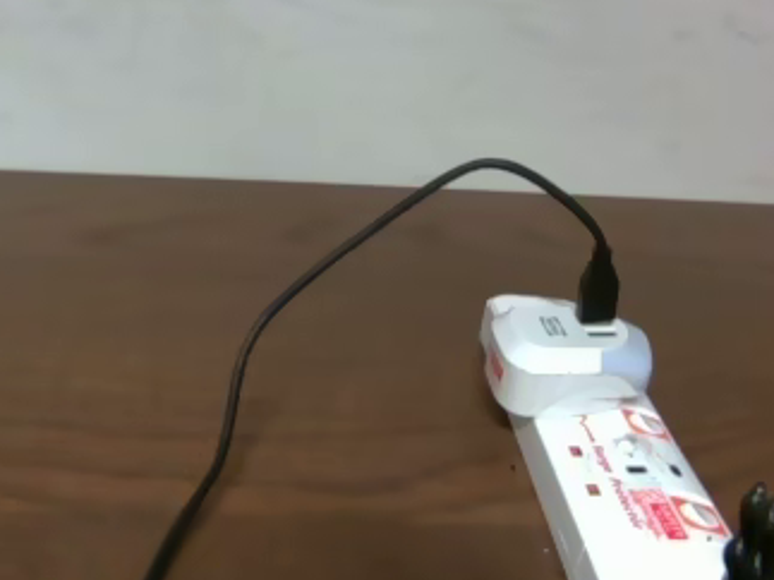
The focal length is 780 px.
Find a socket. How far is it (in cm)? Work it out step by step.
Pixel: (638, 514)
Edges: (559, 552), (708, 497)
Apparent size = √((708 - 559)² + (552 - 497)²) = 159 px
Actual size ≈ 6.1 cm
Distance = focal length · actual size / apparent size = 780 · 6.1 / 159 = 29.9 cm
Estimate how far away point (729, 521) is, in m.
0.324
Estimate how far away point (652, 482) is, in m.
0.302
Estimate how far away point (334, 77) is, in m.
0.575
